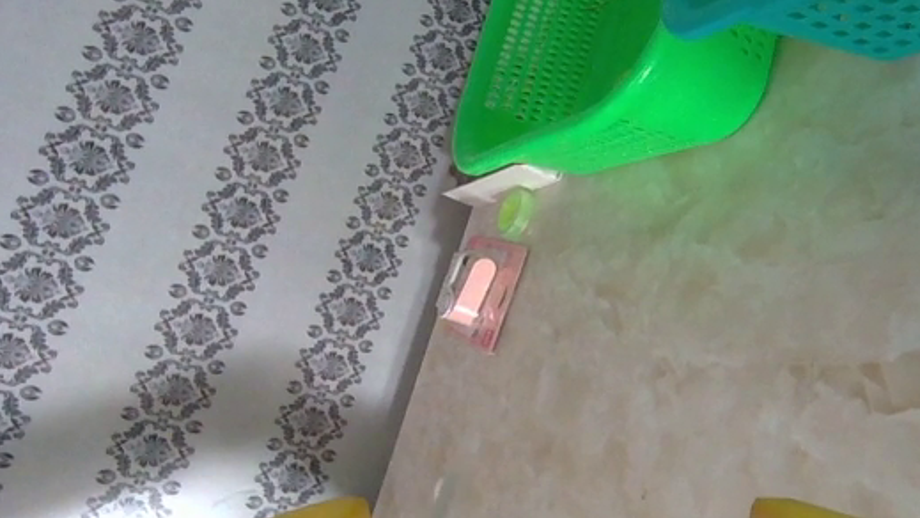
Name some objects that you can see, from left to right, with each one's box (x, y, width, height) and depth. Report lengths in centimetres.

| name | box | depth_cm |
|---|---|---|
| pink plastic package | [438, 236, 90, 117] | 60.6 |
| green tape roll | [498, 186, 37, 53] | 60.6 |

